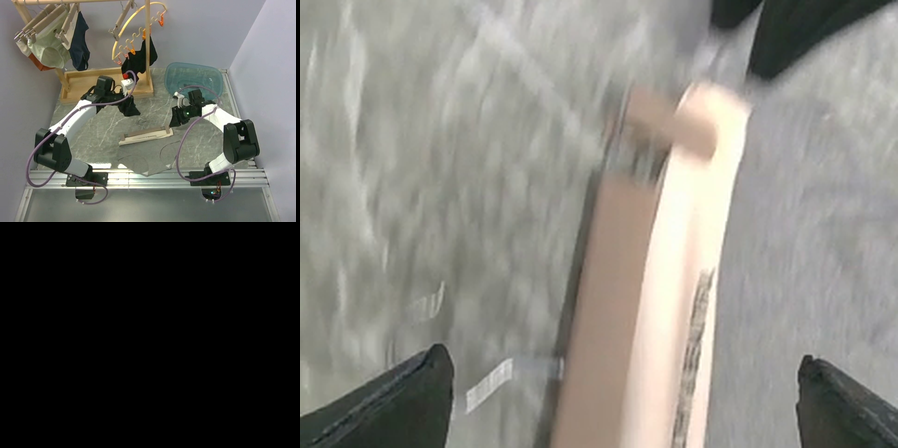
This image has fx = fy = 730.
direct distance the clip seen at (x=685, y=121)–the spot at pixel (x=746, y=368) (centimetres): 13.1
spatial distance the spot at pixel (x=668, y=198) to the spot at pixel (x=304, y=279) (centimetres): 17.0
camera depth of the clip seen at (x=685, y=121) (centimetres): 38.2
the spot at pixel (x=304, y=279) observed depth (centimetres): 31.1
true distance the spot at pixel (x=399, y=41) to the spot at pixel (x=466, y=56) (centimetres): 3.1
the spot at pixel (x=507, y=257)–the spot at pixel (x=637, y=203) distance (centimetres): 6.8
